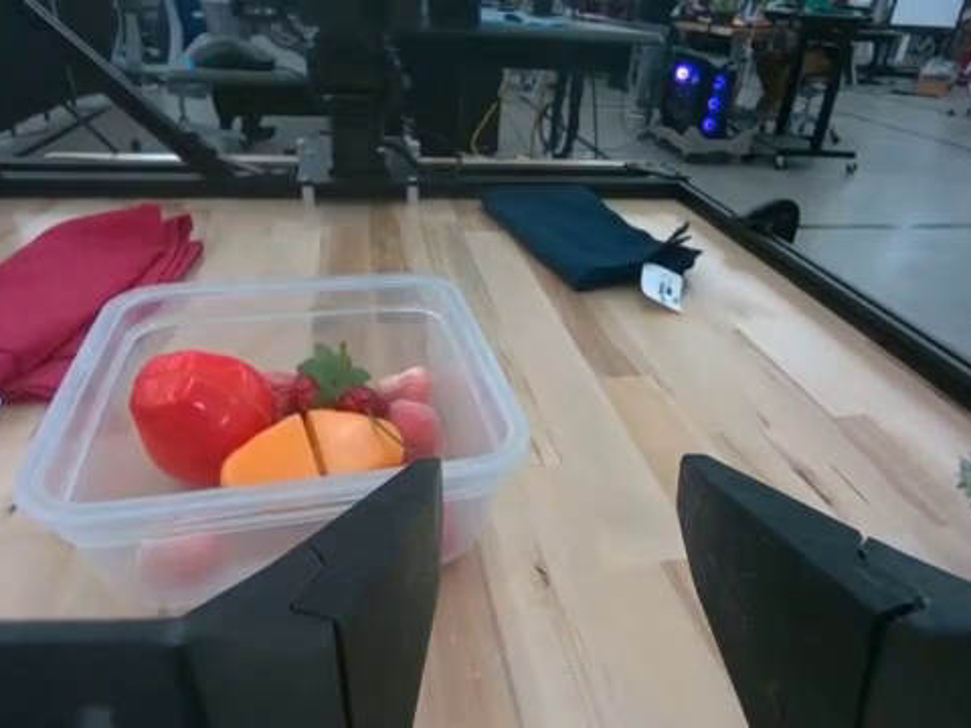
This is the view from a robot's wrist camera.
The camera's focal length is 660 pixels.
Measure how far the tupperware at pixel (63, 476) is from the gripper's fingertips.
Approximately 186 mm.

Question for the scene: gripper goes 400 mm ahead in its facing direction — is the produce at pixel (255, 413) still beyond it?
No.

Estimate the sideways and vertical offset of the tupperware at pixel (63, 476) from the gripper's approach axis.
Left by 154 mm, then down by 53 mm.

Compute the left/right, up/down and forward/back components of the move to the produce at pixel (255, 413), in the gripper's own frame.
Left by 120 mm, then down by 66 mm, then forward by 170 mm.

